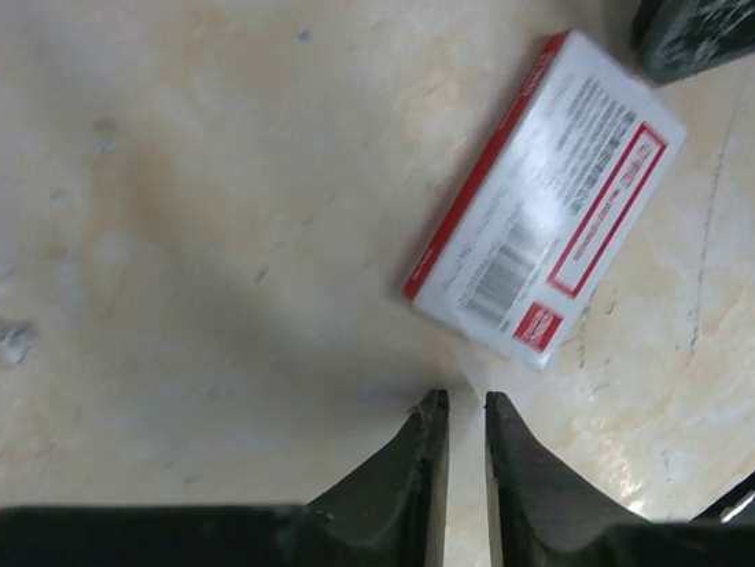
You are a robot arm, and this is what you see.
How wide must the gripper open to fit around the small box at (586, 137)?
A grasp on the small box at (586, 137) requires a jaw opening of about 40 mm.
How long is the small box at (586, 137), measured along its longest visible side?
The longest side of the small box at (586, 137) is approximately 69 mm.
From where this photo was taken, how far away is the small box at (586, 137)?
The z-distance from the camera to the small box at (586, 137) is 133 mm.
